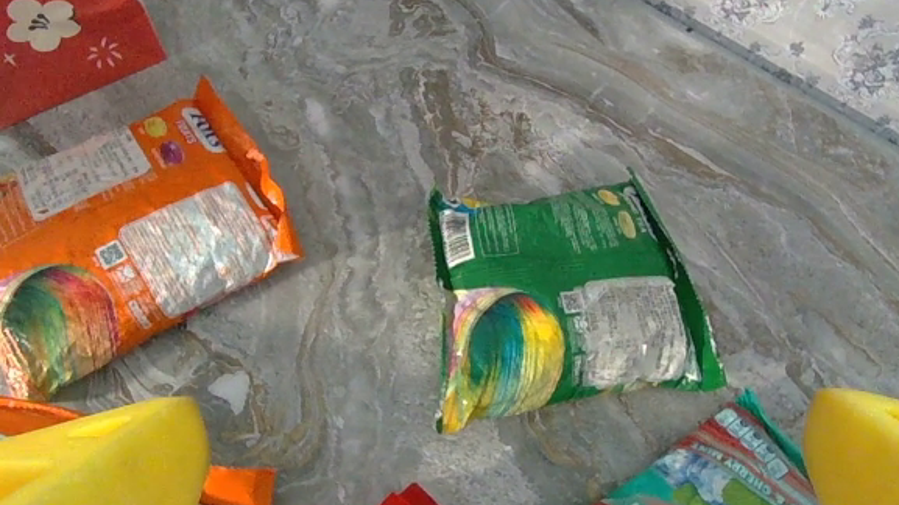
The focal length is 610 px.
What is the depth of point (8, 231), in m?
0.303
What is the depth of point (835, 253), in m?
0.406
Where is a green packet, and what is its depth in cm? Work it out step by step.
Position in the image: (569, 309)
Edges: (568, 193), (581, 398)
Size in pixels = √((581 − 568)² + (398 − 193)²) = 205 px
Real size ≈ 11.3 cm
Depth = focal length × real size / size in pixels = 610 × 11.3 / 205 = 33.6 cm
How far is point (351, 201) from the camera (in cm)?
37.5
